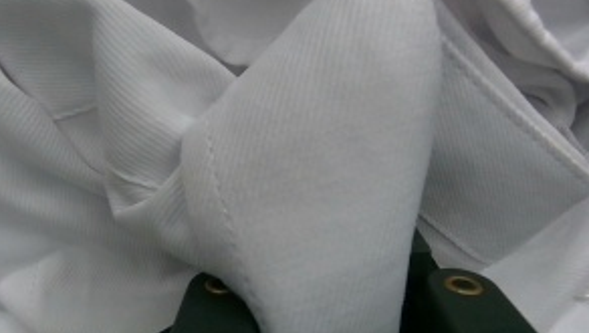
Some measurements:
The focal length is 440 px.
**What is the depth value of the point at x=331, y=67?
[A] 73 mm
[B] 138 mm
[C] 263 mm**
[A]

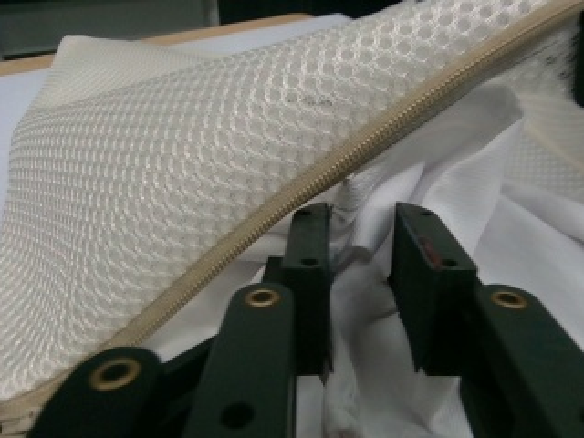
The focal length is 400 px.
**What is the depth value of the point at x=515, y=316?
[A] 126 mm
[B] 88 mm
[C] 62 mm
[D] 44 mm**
[C]

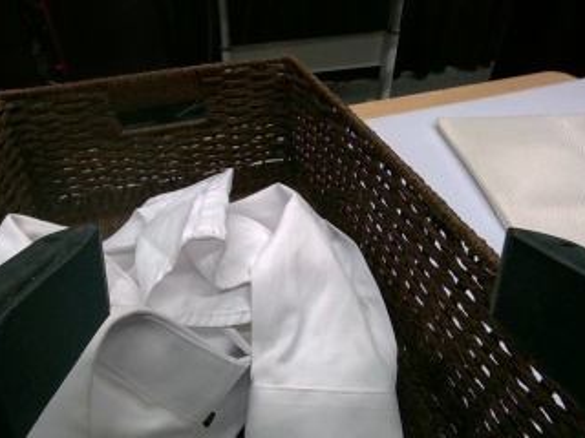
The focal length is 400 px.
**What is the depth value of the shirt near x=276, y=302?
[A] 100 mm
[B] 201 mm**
[B]

